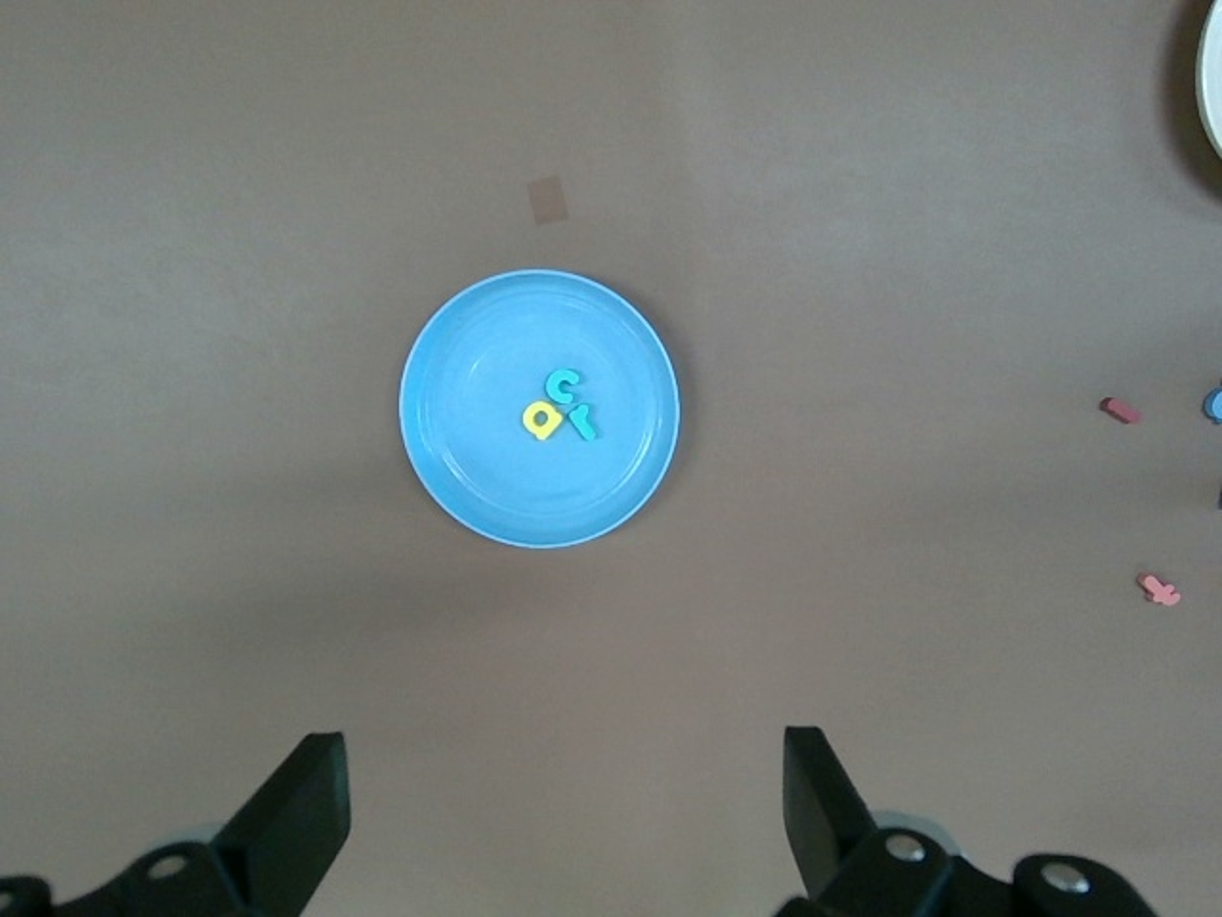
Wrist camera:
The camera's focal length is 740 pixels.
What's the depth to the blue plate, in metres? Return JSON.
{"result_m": 0.550}

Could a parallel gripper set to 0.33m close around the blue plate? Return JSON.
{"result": true}

